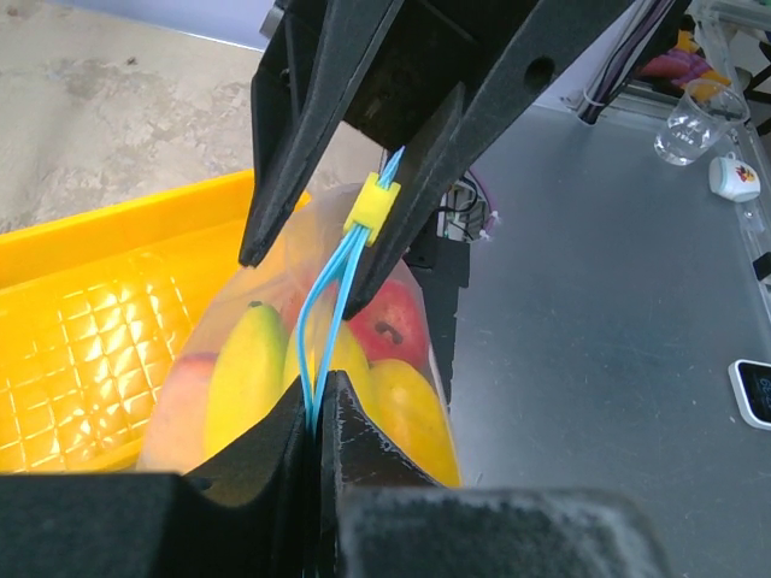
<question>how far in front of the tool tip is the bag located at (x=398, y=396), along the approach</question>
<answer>The bag located at (x=398, y=396): 2.1 centimeters.</answer>
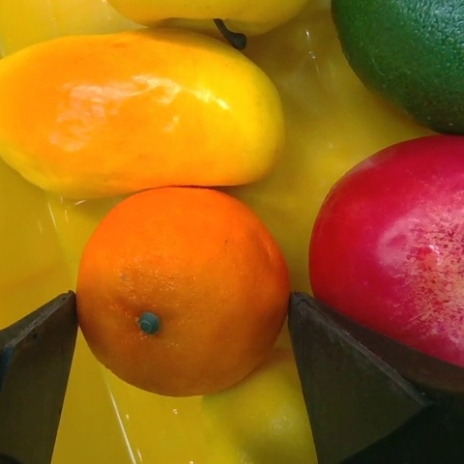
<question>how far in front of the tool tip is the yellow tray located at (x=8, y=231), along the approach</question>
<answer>The yellow tray located at (x=8, y=231): 3.7 centimeters.</answer>
